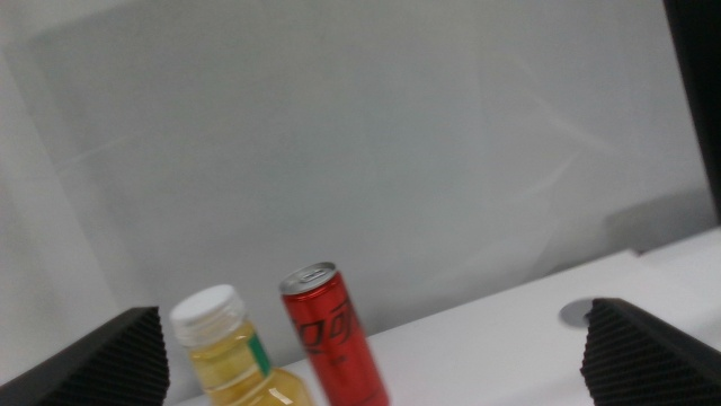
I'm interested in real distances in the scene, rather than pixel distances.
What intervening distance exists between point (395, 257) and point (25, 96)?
0.447 m

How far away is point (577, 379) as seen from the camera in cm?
43.8

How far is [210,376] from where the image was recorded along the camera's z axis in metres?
0.288

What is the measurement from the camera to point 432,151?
0.607 metres

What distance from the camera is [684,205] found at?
673mm

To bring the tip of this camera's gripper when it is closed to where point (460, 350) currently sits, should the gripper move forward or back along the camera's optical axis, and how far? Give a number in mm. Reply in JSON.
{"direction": "forward", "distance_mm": 418}

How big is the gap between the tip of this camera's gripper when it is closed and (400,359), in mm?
460

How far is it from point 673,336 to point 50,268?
2.090 feet

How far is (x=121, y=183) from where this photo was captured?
0.571 m

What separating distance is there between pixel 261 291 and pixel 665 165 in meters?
0.538

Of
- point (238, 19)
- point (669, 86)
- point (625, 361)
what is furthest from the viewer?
point (669, 86)

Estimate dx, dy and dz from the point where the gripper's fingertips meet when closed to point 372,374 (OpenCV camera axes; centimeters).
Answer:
(1.0, 12.0, 34.1)

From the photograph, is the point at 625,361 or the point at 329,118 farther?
the point at 329,118

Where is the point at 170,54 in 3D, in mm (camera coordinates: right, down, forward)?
(-194, -161, 545)

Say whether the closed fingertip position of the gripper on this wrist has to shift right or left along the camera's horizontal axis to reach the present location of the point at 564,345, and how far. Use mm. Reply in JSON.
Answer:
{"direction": "right", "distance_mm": 195}

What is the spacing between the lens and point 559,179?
0.643m

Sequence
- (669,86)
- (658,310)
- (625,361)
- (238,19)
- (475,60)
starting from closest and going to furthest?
1. (625,361)
2. (658,310)
3. (238,19)
4. (475,60)
5. (669,86)

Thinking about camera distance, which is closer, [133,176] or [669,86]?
[133,176]

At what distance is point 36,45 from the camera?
52.9 centimetres

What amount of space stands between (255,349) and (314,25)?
14.79 inches

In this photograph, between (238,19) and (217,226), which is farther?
(217,226)

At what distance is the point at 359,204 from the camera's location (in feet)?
2.000

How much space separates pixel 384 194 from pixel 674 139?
381 mm

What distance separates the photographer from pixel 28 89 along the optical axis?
0.537 meters

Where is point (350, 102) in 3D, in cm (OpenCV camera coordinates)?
(-0.3, -11.8, 57.9)

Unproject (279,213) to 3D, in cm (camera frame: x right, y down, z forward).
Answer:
(-8.7, 0.9, 60.2)

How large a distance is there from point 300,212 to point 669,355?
528mm
